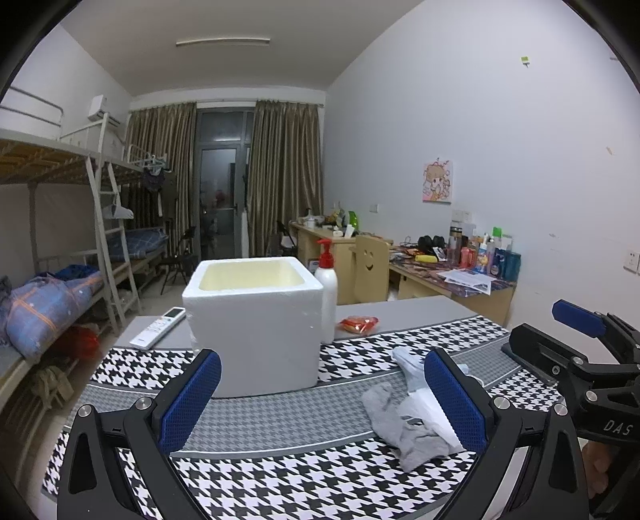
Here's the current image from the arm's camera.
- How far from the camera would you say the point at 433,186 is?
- 1.55 metres, roughly.
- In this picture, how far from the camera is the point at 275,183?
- 3.58 metres.
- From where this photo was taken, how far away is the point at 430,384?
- The point at 430,384 sits about 0.10 metres away.
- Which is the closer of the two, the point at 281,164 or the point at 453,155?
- It's the point at 453,155.
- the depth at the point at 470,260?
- 1.17 metres or so.
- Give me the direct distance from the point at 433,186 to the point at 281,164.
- It's about 2.69 metres.
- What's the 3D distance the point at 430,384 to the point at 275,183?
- Around 3.88 metres.
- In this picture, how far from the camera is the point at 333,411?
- Approximately 0.30 metres.
